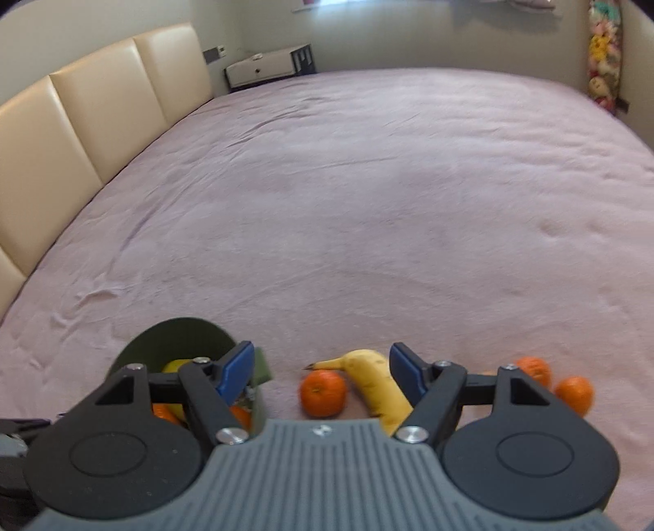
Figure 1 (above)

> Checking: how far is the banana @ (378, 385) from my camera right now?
10 in
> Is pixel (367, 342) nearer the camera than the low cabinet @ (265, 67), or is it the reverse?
pixel (367, 342)
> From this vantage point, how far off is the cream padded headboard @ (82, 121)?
29 in
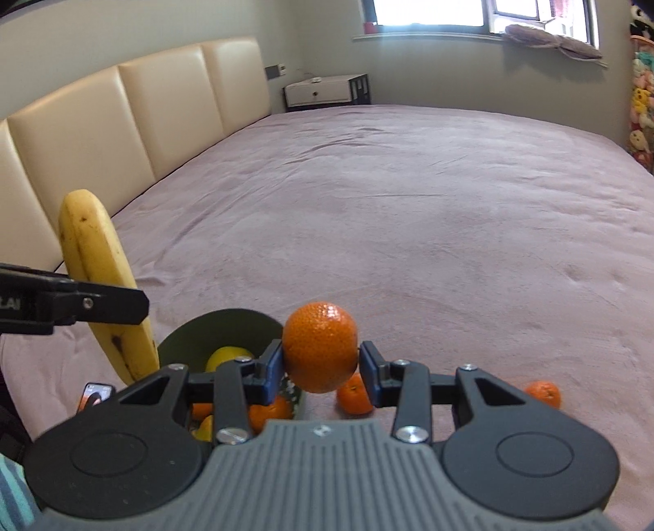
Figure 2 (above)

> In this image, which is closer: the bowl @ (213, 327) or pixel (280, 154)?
the bowl @ (213, 327)
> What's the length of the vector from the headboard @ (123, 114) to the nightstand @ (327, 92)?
51 in
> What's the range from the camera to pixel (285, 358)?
5 in
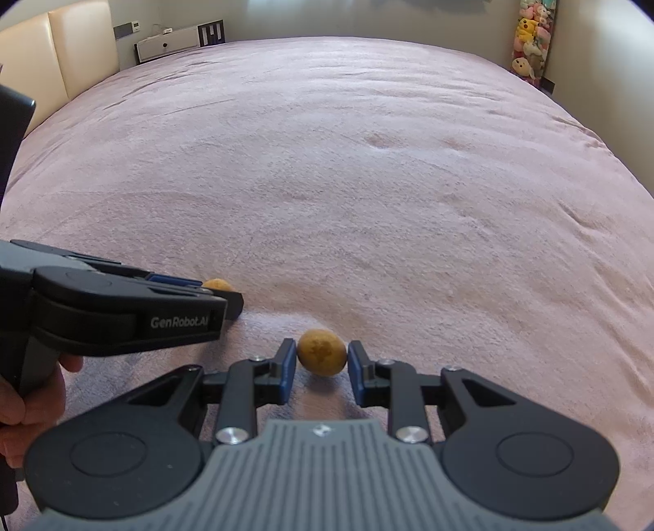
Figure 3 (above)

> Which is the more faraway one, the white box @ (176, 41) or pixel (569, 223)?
the white box @ (176, 41)
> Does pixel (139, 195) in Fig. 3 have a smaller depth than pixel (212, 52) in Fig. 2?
yes
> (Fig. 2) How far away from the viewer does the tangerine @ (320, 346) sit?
5 in
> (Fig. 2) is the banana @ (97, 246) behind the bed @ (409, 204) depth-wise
no
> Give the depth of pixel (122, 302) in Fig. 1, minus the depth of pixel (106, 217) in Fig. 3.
6 in
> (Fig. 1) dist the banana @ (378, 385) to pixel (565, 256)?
13 in
